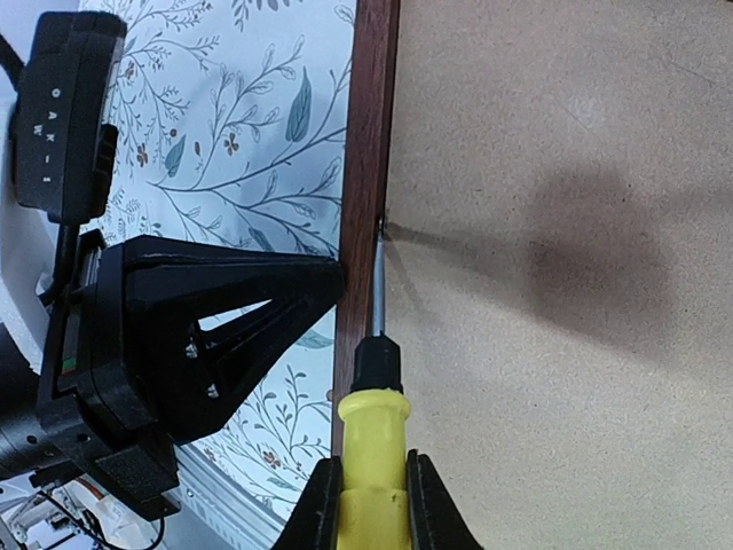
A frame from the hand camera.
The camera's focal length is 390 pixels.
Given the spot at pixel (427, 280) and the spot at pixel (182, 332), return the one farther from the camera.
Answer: spot at pixel (427, 280)
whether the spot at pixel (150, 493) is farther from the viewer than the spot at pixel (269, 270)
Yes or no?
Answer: No.
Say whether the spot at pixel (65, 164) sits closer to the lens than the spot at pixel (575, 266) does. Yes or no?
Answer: Yes.
